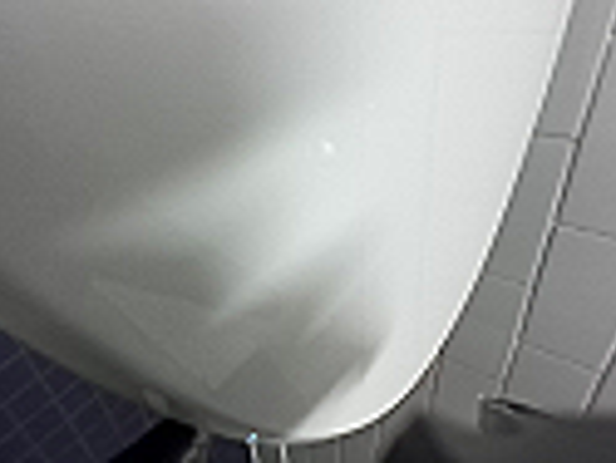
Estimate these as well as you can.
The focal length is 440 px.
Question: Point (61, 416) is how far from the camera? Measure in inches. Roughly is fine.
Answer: Maybe 24 inches.

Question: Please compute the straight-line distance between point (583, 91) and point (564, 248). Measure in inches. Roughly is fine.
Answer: It's about 5 inches.

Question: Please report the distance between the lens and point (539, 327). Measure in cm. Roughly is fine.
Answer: Estimated at 47 centimetres.

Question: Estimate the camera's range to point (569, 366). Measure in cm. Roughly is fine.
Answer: About 47 centimetres.

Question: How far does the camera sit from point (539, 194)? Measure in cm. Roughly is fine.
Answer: The camera is 41 centimetres from point (539, 194).

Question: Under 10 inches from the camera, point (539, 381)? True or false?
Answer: false

